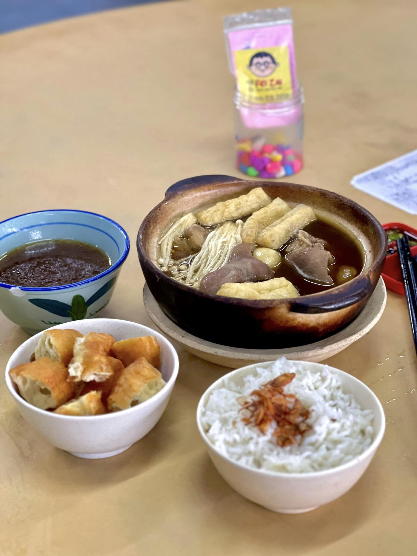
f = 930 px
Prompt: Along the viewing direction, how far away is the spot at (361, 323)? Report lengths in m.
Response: Roughly 0.709 m.

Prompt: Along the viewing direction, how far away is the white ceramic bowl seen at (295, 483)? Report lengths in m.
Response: Roughly 0.570 m.

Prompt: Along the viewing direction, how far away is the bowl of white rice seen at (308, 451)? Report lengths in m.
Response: Roughly 0.589 m.

